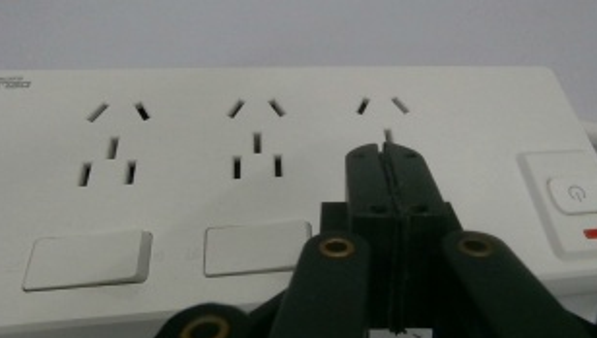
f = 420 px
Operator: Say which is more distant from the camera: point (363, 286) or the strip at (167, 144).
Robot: The strip at (167, 144).
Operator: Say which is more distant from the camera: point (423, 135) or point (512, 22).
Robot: Point (512, 22).
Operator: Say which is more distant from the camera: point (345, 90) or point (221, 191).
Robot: Point (345, 90).
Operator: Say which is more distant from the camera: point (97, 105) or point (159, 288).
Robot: Point (97, 105).
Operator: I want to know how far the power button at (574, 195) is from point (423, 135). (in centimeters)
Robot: 5cm.
